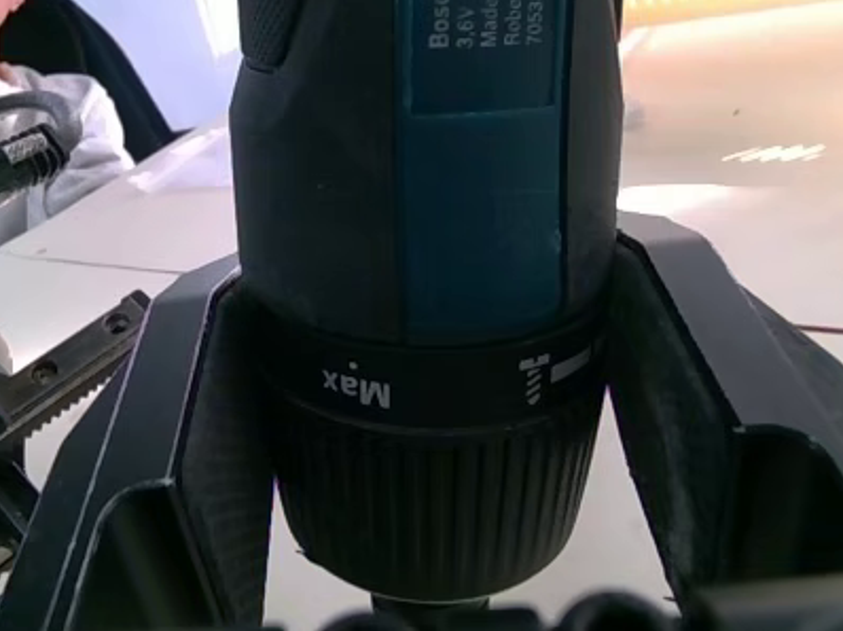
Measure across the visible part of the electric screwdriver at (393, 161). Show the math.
Actual size ≈ 3.5 cm
Opposite edges: (234, 161), (617, 161)
Apparent size = 617 - 234 = 383 px
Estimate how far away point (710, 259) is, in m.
0.077
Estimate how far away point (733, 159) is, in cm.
43.3
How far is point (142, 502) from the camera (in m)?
0.060
